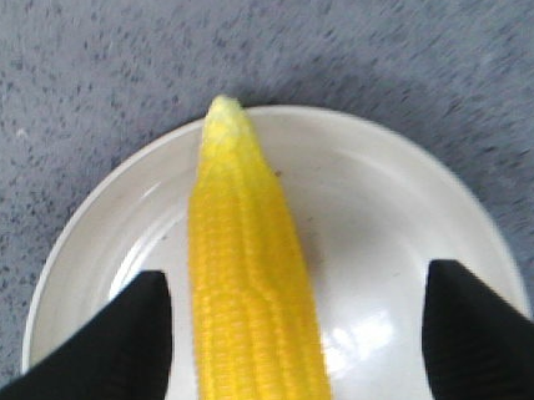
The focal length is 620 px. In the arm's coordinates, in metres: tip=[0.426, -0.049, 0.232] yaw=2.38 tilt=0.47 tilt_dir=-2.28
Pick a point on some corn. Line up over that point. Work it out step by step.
Corn: pixel (265, 388)
Going straight down, the gripper lands at: (296, 261)
Offset right in the picture ≈ -0.010 m
Offset up in the picture ≈ -0.041 m
Picture right, in the arm's axes = (cos(yaw), sin(yaw)) = (cos(2.38), sin(2.38)) = (-0.724, 0.690)
Picture up, in the arm's axes = (-sin(yaw), cos(yaw)) = (-0.690, -0.724)
Move = offset right × picture right + offset up × picture up = -0.010 × (-0.724, 0.690) + (-0.041) × (-0.690, -0.724) = (0.036, 0.023) m
Goal = tip + move = (0.426, -0.049) + (0.036, 0.023) = (0.462, -0.026) m
Distance to move = √(0.036² + 0.023²) = 0.043 m
Lined up before moving (within 0.02 m)? 0.043 ≥ 0.02, so no
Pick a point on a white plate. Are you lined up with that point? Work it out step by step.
White plate: pixel (378, 208)
Going straight down, the gripper lands at: (296, 261)
Offset right in the picture ≈ 0.034 m
Offset up in the picture ≈ 0.019 m
Picture right, in the arm's axes = (cos(yaw), sin(yaw)) = (cos(2.38), sin(2.38)) = (-0.724, 0.690)
Picture up, in the arm's axes = (-sin(yaw), cos(yaw)) = (-0.690, -0.724)
Move = offset right × picture right + offset up × picture up = 0.034 × (-0.724, 0.690) + 0.019 × (-0.690, -0.724) = (-0.038, 0.010) m
Goal = tip + move = (0.426, -0.049) + (-0.038, 0.010) = (0.388, -0.039) m
Distance to move = √((-0.038)² + 0.010²) = 0.039 m
Lined up (within 0.02 m)? 0.039 ≥ 0.02, so no
